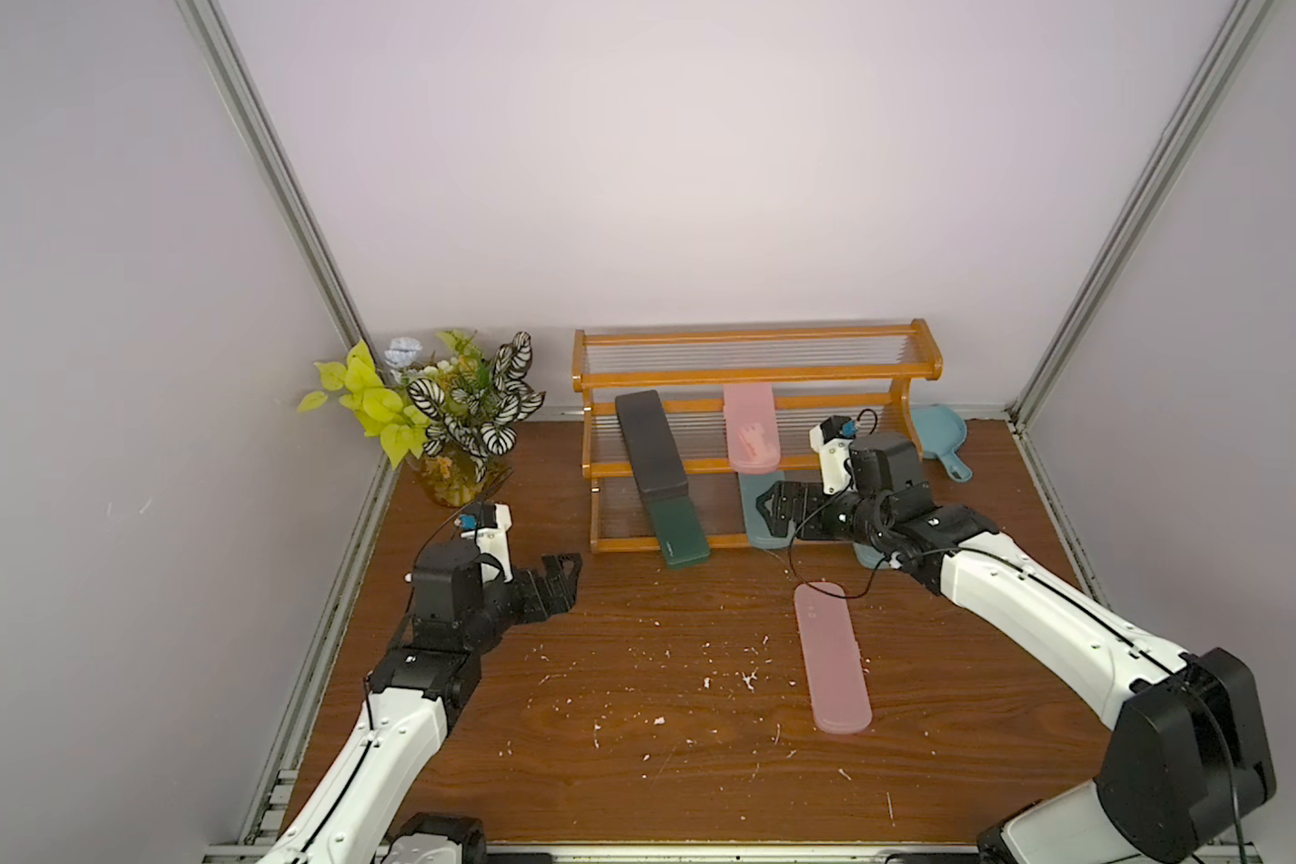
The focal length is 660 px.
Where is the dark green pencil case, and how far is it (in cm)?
(682, 536), 103.0 cm
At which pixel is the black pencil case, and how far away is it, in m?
(660, 470), 0.942 m
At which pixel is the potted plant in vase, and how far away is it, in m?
(446, 415), 0.880 m
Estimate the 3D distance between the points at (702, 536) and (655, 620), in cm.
14.7
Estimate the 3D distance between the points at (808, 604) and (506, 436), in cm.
49.5
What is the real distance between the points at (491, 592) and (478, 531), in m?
0.068
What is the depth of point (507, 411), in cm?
92.3
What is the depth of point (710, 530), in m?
1.066
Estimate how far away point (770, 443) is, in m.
0.954
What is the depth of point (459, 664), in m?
0.606
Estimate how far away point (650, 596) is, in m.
0.994
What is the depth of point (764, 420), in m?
0.987
